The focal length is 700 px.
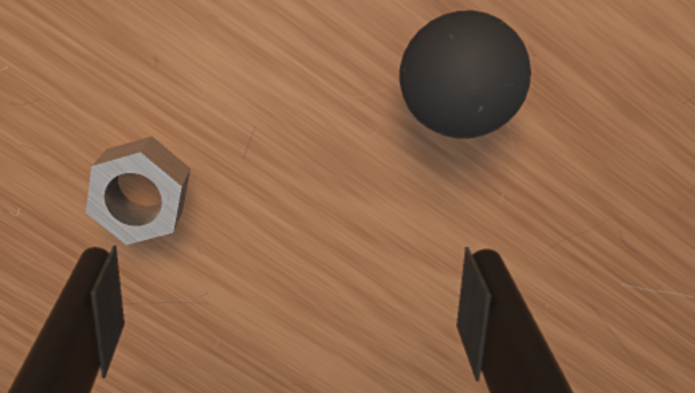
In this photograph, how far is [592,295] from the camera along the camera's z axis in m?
0.28

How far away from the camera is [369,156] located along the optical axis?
25.5 centimetres

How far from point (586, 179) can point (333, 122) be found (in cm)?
9.3

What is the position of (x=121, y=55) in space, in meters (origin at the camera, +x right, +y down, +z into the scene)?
(-0.079, -0.049, 0.237)

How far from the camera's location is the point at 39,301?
278mm

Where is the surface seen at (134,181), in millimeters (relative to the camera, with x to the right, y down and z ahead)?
(-80, -5, 257)

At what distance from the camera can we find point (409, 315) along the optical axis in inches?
11.15

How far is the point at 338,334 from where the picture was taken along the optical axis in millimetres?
287

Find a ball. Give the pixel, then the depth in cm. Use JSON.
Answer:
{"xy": [464, 74], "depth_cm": 20.3}

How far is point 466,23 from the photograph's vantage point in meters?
0.21

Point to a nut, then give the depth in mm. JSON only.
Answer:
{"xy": [126, 211], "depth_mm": 253}

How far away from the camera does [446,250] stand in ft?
0.89

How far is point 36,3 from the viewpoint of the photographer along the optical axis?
22.9 centimetres
